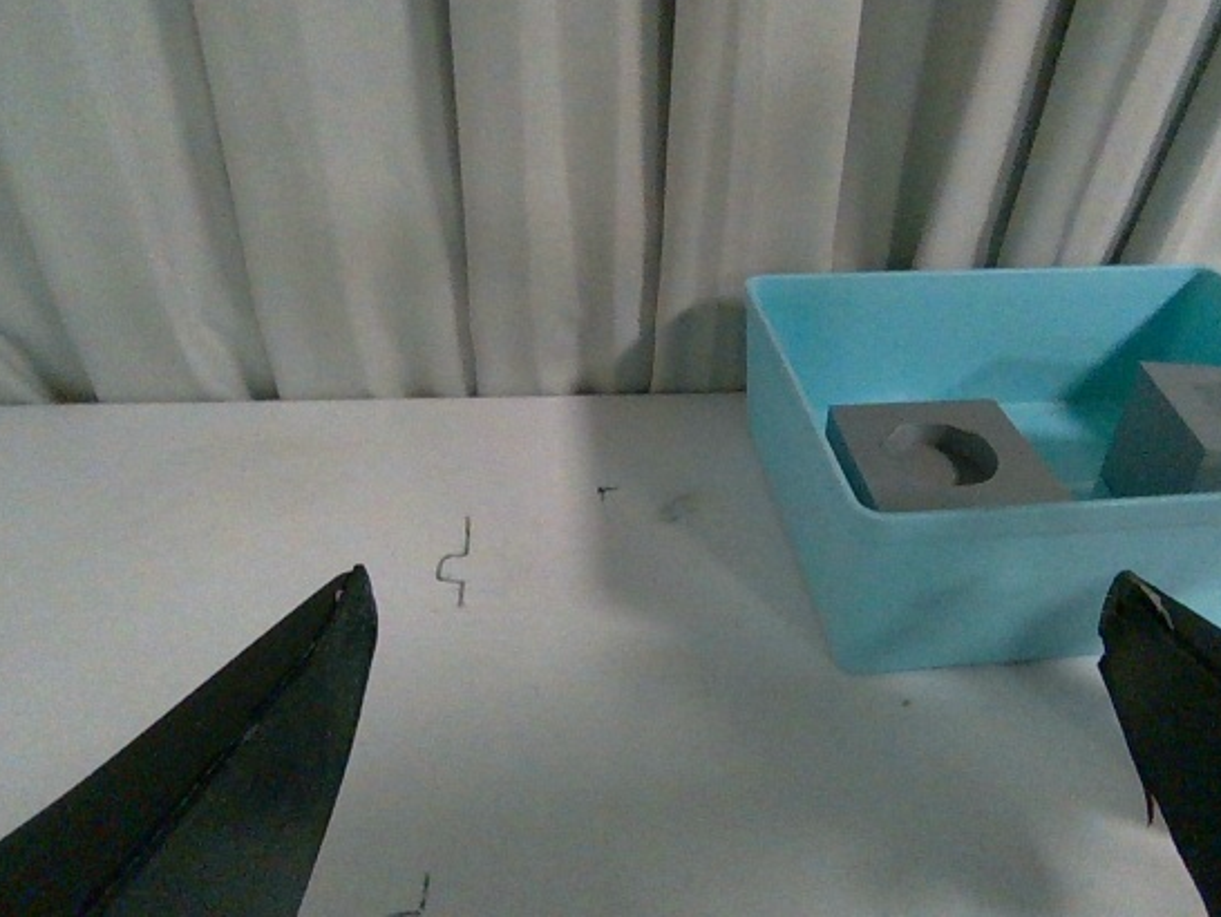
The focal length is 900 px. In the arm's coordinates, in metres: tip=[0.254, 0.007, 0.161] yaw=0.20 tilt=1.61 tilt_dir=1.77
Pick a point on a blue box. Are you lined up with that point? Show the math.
Blue box: at (998, 596)
Where the gripper would land, going straight down: below the image
Offset right in the image ≈ 0.154 m
Offset up in the image ≈ 0.220 m
Image right, in the arm's axes = (cos(yaw), sin(yaw)) = (cos(0.20), sin(0.20)) = (0.980, 0.199)
Image up, in the arm's axes = (-sin(yaw), cos(yaw)) = (-0.199, 0.980)
Move = offset right · image right + offset up · image up = 0.154 · (0.980, 0.199) + 0.220 · (-0.199, 0.980) = (0.107, 0.246) m
Goal = tip + move = (0.254, 0.007) + (0.107, 0.246) = (0.361, 0.253) m
Length of the move = √(0.107² + 0.246²) = 0.268 m
Lined up (within 0.02 m)? 0.268 ≥ 0.02, so no
